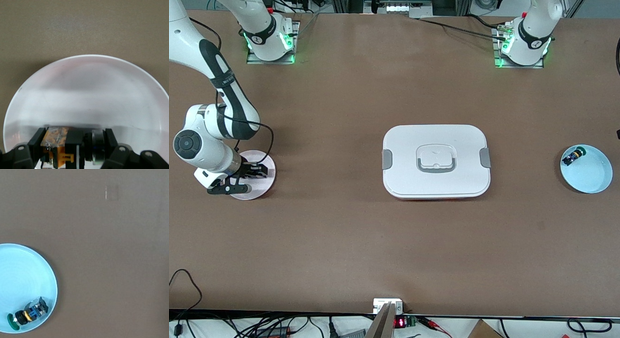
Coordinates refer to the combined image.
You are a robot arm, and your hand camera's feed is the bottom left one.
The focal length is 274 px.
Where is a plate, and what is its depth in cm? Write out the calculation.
Location: (2, 282)
Endpoints: (11, 244), (11, 333)
Size in pixels = 333 - 244 = 89 px
True size ≈ 18.8 cm
Depth = focal length * true size / size in pixels = 274 * 18.8 / 89 = 57.9 cm
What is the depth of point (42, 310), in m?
0.552
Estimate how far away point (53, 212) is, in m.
0.529
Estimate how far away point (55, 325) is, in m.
0.585
